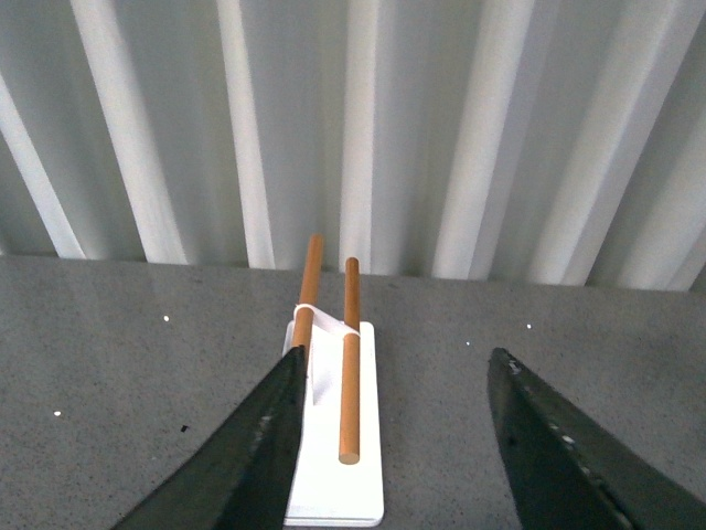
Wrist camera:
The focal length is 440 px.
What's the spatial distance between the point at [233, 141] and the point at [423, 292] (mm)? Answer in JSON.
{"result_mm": 336}
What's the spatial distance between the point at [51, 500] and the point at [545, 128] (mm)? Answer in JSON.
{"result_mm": 658}
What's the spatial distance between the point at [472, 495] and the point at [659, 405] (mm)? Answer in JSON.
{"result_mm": 258}
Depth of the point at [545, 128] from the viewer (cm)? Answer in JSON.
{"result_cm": 56.0}
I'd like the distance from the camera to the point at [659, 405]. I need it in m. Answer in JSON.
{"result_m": 0.487}
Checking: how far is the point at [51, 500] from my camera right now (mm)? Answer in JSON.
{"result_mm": 375}
